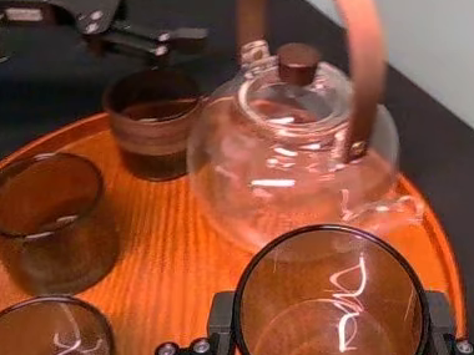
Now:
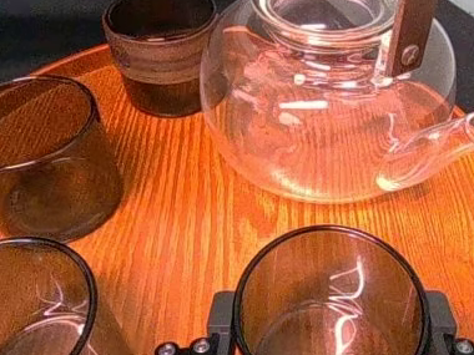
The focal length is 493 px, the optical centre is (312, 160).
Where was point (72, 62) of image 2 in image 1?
[72, 129]
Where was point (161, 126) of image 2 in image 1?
[151, 189]
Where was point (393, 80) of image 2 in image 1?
[346, 165]
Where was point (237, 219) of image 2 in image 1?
[218, 272]
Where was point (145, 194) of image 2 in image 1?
[139, 249]
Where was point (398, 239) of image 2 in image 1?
hidden
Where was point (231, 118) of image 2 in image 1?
[213, 189]
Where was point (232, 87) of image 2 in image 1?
[215, 165]
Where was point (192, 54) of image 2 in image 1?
[180, 131]
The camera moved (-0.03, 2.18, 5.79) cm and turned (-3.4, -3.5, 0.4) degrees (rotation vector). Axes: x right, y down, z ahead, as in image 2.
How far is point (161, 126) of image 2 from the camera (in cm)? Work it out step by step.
Match in image 1: (151, 189)
Lens distortion: small
With the camera's turn undone = (151, 189) rotated by (3.4, 3.5, -0.4) degrees = (184, 160)
Shift in y = 160 - 126 = 34 px
Pixels from centre = 160 - 160 = 0 px
Depth = (focal length * move down - pixels from centre * move ahead) / shift = (493 * 2.18 - 0 * 5.79) / 34 = (1074.74 - 0) / 34 = 1074.74 / 34 = 31.6 cm
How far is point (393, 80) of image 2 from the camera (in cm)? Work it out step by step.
Match in image 1: (346, 165)
Lens distortion: small
With the camera's turn undone = (346, 165) rotated by (3.4, 3.5, -0.4) degrees = (376, 135)
Shift in y = 135 - 80 = 55 px
Pixels from centre = 135 - 160 = -25 px
Depth = (focal length * move down - pixels from centre * move ahead) / shift = (493 * 2.18 - (-25) * 5.79) / 55 = (1074.74 - (-144.75)) / 55 = 1219.49 / 55 = 22.2 cm
